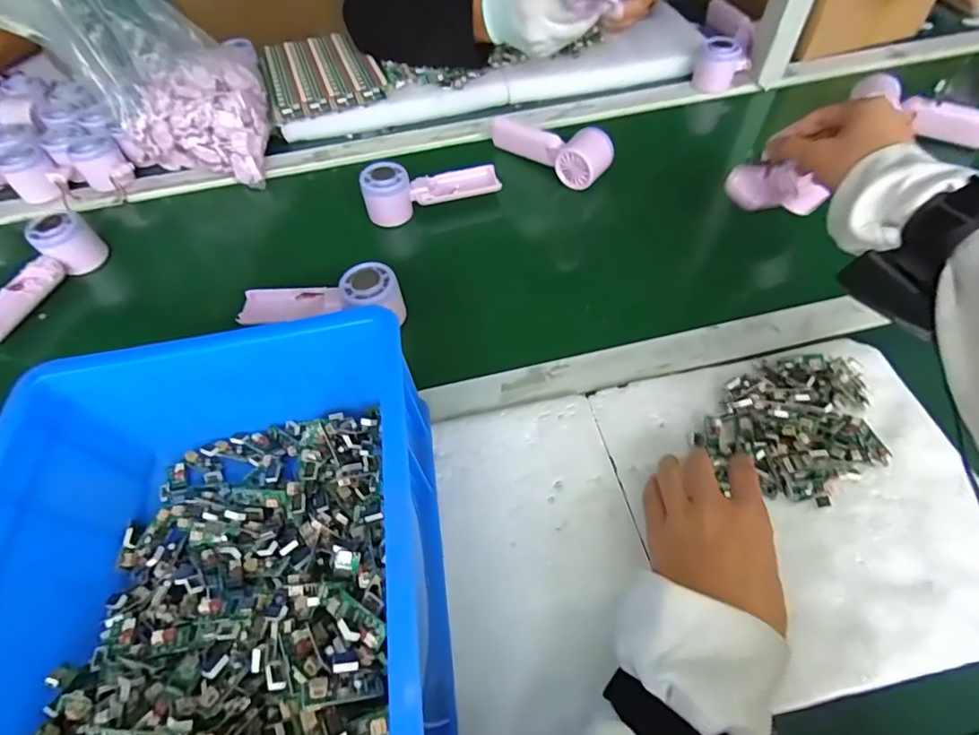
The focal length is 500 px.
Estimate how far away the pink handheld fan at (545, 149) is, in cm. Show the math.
Edge pixels: (492, 142), (614, 155)
Actual size ≈ 15.9 cm
Apparent size = √((614 − 492)² + (155 − 142)²) = 123 px
Distance from the camera = focal length × actual size ÷ apparent size = 500 × 15.9 ÷ 123 = 64.6 cm
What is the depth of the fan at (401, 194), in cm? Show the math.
Edge pixels: (366, 210), (493, 165)
Actual size ≈ 16.7 cm
Apparent size = √((493 − 366)² + (210 − 165)²) = 135 px
Distance from the camera = focal length × actual size ÷ apparent size = 500 × 16.7 ÷ 135 = 61.9 cm
